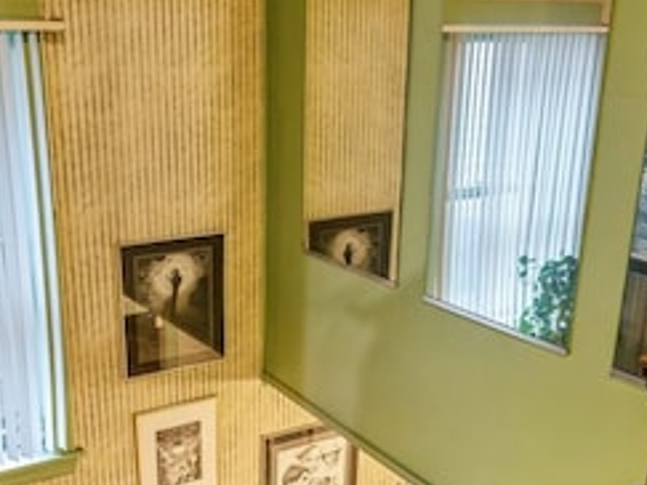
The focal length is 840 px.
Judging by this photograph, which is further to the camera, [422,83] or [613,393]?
[422,83]

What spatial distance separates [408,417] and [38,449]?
1.72 metres

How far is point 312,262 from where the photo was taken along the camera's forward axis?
3.82 metres

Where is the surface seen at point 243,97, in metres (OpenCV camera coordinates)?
(-0.37, -0.64, 3.88)

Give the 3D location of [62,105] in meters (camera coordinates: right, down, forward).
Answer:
(-1.07, -0.55, 3.42)

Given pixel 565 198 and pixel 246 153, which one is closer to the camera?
pixel 565 198

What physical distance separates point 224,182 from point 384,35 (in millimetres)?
1001

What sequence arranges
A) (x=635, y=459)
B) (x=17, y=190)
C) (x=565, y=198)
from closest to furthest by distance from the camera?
(x=635, y=459)
(x=565, y=198)
(x=17, y=190)

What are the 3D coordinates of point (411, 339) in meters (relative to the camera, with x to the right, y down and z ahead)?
(0.34, 0.39, 3.27)

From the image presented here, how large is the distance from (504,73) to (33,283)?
210 cm

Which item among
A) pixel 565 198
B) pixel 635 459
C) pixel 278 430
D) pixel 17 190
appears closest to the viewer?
pixel 635 459

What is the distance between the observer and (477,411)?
9.75 feet

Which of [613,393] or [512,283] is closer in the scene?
[613,393]

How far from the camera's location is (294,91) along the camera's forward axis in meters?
3.77

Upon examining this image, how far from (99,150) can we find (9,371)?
3.41ft

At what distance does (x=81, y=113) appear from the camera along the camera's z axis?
3.47 meters

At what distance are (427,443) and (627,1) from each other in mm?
1719

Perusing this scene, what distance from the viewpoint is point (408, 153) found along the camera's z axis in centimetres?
326

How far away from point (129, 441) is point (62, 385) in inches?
18.9

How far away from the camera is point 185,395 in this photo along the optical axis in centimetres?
407

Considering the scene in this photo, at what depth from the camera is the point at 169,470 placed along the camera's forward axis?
13.5 ft

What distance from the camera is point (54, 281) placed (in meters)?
3.55

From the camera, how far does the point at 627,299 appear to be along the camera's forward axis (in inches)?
96.9
